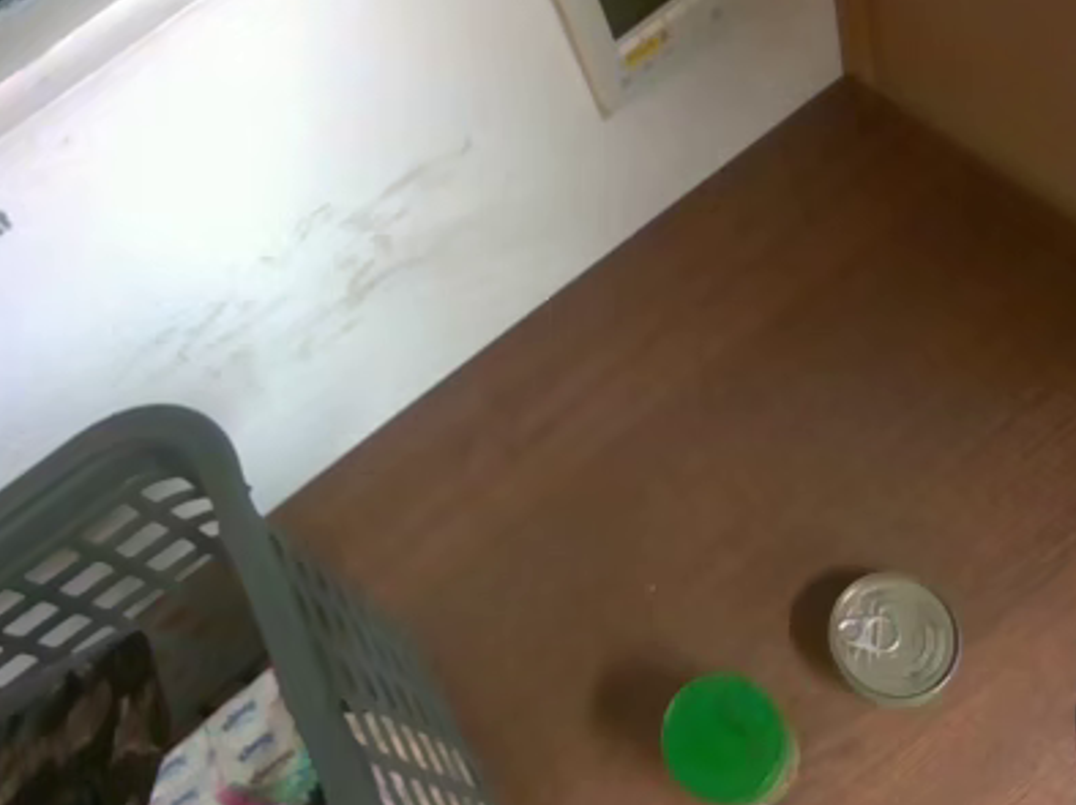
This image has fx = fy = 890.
A grasp on the green-lidded jar near (x=730, y=749) requires a jaw opening of about 2.9 inches.
